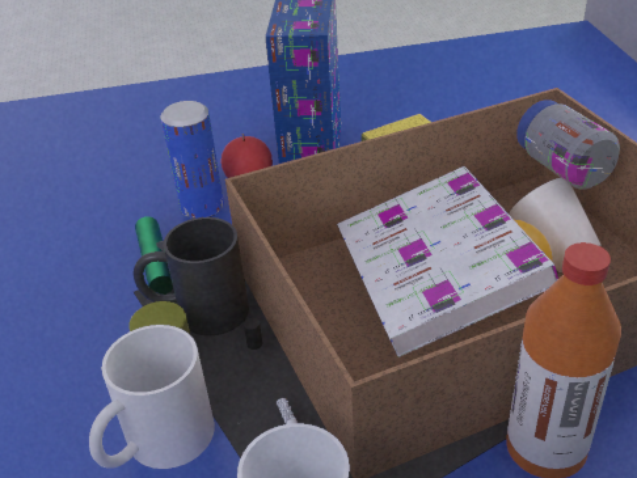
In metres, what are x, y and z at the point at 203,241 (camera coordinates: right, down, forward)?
(-0.116, 0.003, 0.789)

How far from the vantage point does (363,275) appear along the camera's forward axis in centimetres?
73.5

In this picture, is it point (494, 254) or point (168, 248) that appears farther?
point (168, 248)

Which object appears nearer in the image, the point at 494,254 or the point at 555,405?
the point at 555,405

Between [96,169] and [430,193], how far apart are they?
0.467 metres

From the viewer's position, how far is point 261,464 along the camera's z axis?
58.9cm

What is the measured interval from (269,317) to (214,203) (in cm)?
20.5

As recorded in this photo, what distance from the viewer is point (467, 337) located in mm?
752

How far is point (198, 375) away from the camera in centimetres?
63.5

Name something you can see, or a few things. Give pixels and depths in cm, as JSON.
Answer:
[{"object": "mug", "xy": [160, 414], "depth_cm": 61.8}, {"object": "book", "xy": [443, 259], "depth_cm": 70.5}, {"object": "bottle", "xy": [564, 367], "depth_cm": 54.5}]

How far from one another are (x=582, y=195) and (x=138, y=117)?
62.9cm

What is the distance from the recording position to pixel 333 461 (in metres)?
0.584

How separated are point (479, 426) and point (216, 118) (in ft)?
2.079

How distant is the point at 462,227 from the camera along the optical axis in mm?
737

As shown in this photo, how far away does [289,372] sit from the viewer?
735mm

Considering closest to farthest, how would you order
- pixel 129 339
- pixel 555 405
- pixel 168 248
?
pixel 555 405
pixel 129 339
pixel 168 248

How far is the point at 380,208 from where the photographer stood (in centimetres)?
82.5

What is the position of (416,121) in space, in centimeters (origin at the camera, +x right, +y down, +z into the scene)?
(12.9, -15.5, 102.5)
